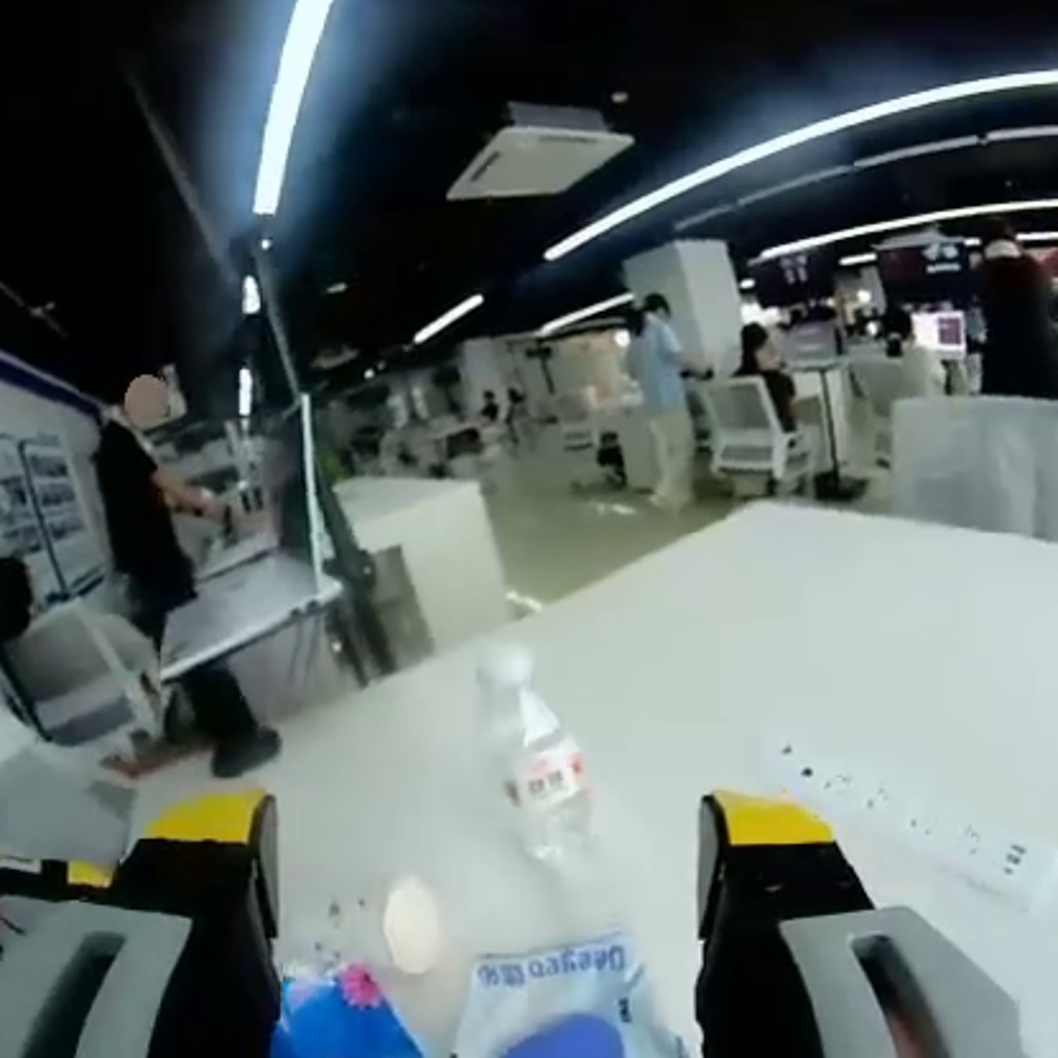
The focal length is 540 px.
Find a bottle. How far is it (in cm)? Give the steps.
Pixel: (534, 753)
Edges: (498, 770), (571, 739)
Size in pixels = √((571 − 498)² + (770 − 739)²) = 79 px
True size ≈ 5.2 cm
Depth = focal length × true size / size in pixels = 540 × 5.2 / 79 = 35.5 cm
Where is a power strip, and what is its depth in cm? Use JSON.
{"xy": [850, 791], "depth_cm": 31.1}
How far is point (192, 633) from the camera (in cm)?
69.7
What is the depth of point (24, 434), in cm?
275.3
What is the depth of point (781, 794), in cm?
34.3
